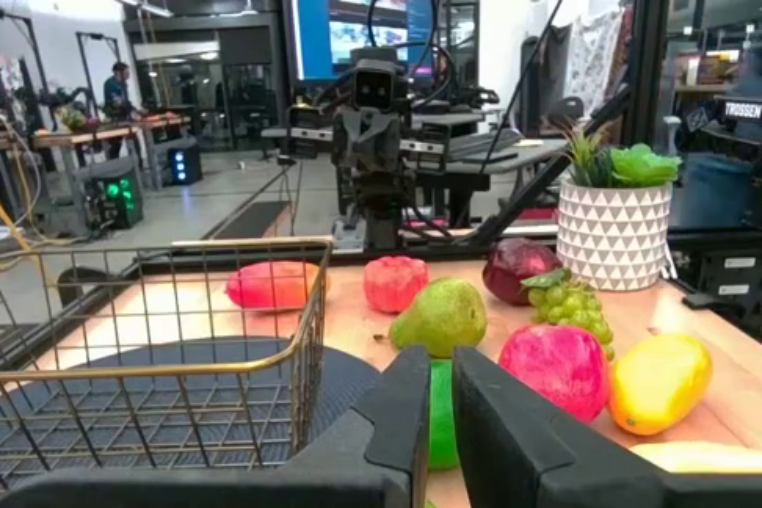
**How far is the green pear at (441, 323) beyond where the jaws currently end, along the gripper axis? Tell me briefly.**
Estimated 31.1 cm.

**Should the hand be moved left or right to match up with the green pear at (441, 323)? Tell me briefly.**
right

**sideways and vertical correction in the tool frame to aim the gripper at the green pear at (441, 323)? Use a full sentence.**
Move the gripper 3.2 cm to the right and 12.7 cm down.

